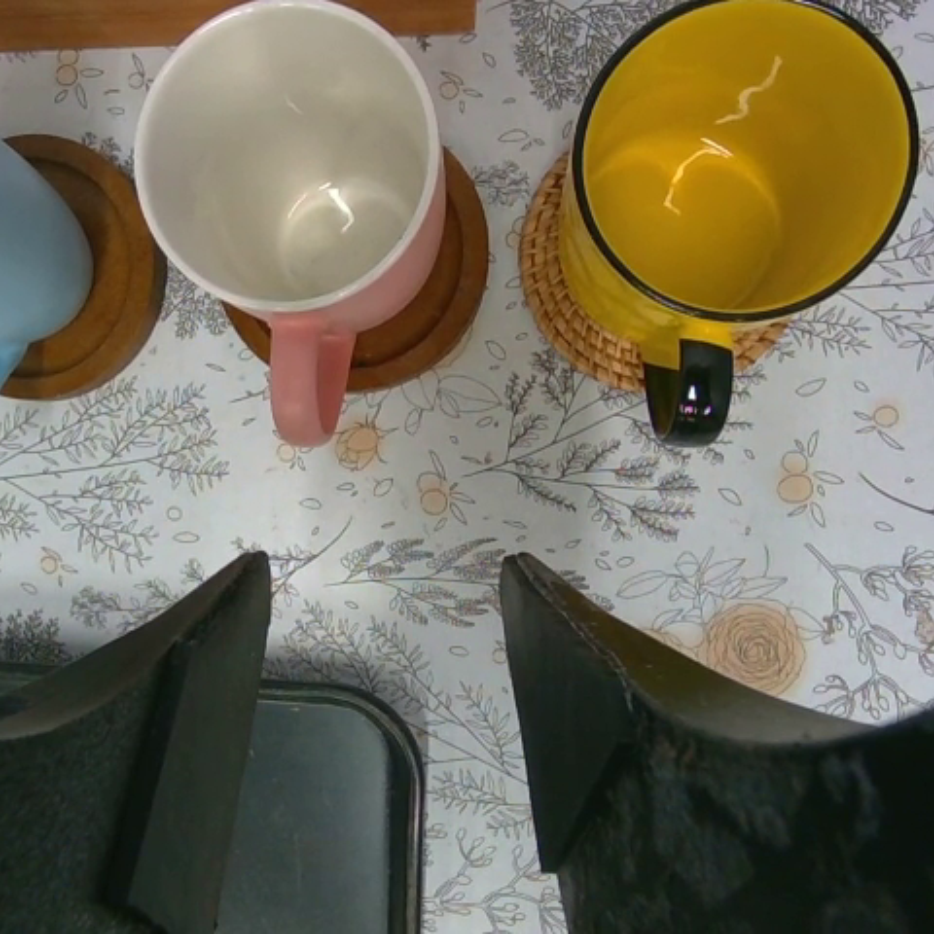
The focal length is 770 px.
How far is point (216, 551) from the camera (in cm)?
32.0
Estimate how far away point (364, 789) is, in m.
0.31
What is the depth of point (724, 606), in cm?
29.5
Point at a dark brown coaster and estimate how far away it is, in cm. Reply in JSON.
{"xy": [98, 345], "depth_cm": 31.2}
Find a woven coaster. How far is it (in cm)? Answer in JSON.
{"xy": [590, 349], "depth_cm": 29.3}
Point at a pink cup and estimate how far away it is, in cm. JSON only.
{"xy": [292, 179], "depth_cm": 28.2}
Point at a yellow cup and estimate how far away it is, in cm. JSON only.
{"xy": [742, 170], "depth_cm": 27.3}
